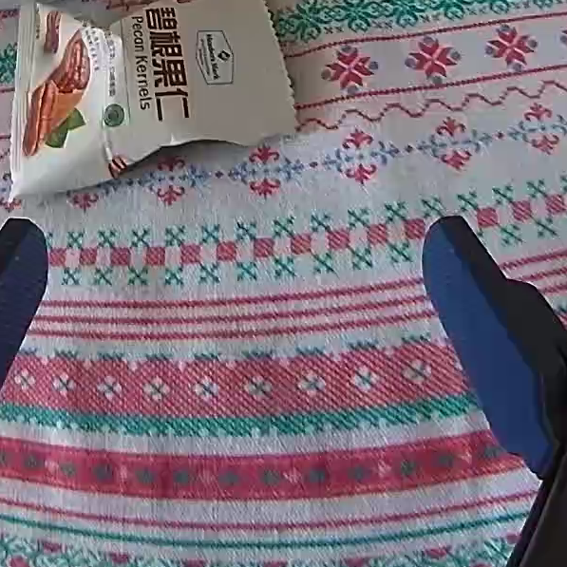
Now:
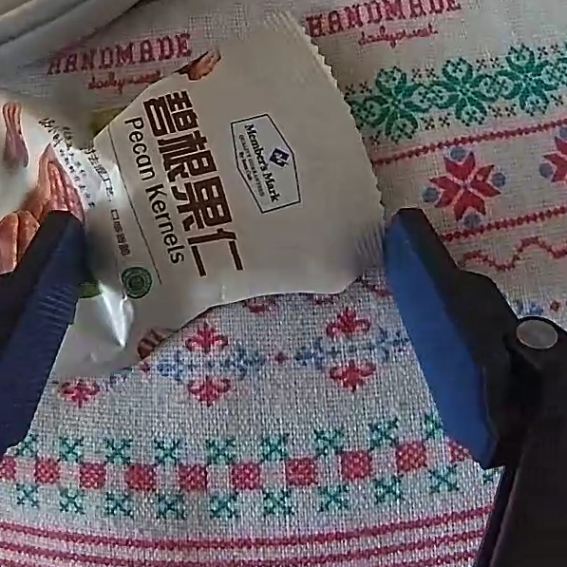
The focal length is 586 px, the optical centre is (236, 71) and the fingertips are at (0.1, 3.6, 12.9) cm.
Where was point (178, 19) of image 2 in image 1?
out of view
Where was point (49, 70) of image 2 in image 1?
out of view
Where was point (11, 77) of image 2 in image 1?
[55, 2]
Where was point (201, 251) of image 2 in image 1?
[163, 102]
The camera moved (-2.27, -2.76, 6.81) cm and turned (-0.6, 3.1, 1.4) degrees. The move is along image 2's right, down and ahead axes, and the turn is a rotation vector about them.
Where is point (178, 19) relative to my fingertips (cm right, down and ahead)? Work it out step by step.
Match in image 1: out of view, so can't triangulate
Depth by eye ≈ 14.5 cm
Right of the camera = (x − centre x) × depth / focal length = (178 − 236) × 14.5 / 586 = -1.4 cm
Down from the camera = (y − centre y) × depth / focal length = (19 − 71) × 14.5 / 586 = -1.3 cm
Offset = (right, down, depth) − fingertips = (-1.4, -1.3, 14.5) − (0.1, 3.6, 12.9) = (-1.5, -4.9, 1.6) cm
Is that point where the fingertips would close? no
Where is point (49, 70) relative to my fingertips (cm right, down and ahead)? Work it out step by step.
Match in image 1: out of view, so can't triangulate
Depth by eye ≈ 14.4 cm
Right of the camera ≈ -4.8 cm
Down from the camera ≈ 0.0 cm
Offset = (right, down, depth) − fingertips = (-4.8, 0.0, 14.4) − (0.1, 3.6, 12.9) = (-4.9, -3.6, 1.5) cm
Is that point where the fingertips would close? no
